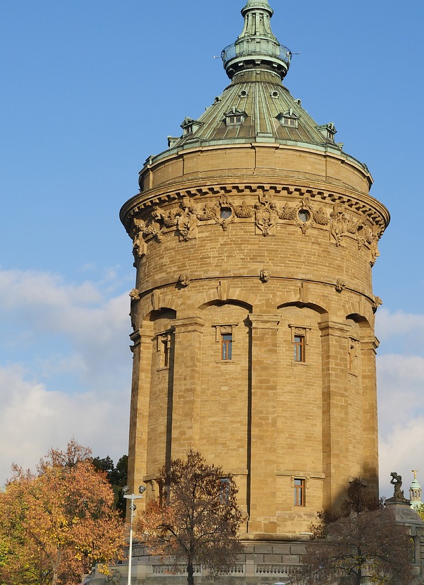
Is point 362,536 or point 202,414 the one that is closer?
point 362,536

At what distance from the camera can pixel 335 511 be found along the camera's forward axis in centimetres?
5066

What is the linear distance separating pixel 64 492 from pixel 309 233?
1827 cm

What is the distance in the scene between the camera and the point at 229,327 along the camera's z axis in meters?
53.4

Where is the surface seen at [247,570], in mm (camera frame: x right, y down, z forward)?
(1580, 12368, 46522)

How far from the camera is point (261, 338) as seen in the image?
52.2m

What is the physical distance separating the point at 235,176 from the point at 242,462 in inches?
566

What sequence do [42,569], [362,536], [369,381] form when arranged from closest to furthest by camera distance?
[362,536] → [42,569] → [369,381]

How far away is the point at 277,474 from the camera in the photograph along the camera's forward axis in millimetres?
50736

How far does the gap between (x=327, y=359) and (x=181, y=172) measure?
42.4ft

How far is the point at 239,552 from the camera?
1666 inches

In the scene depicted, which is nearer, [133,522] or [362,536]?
[362,536]

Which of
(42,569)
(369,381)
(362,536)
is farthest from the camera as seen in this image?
(369,381)

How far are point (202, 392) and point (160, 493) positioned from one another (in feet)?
18.1

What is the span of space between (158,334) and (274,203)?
931 centimetres

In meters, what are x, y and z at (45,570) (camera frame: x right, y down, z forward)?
(-7.56, 12.62, 47.73)

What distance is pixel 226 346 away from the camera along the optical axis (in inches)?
2108

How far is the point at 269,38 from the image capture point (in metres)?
63.8

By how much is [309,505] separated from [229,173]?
57.2 feet

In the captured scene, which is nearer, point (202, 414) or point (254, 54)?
point (202, 414)

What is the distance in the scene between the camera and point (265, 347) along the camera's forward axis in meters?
52.0

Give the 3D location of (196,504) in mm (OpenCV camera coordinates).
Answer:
(-606, 8287, 41006)

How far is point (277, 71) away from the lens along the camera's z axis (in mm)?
63913
